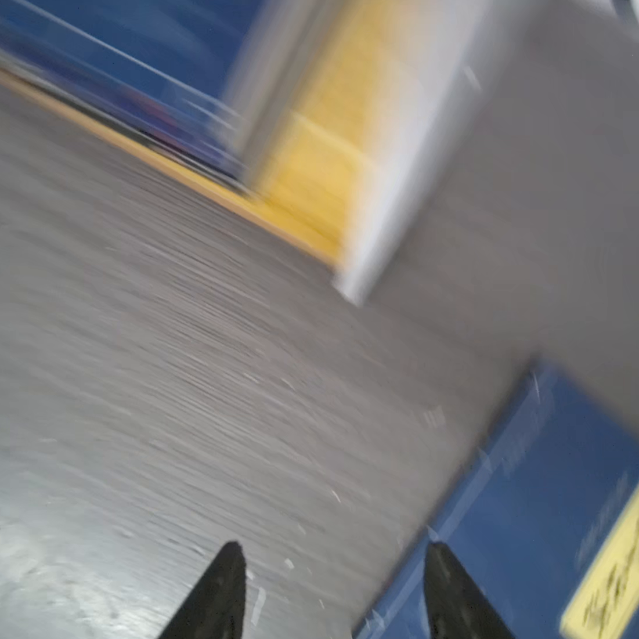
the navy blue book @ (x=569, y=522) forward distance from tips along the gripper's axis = 9.0 cm
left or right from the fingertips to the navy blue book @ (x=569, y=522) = Right
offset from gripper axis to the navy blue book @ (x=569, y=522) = Right 13.2 cm and down 9.7 cm
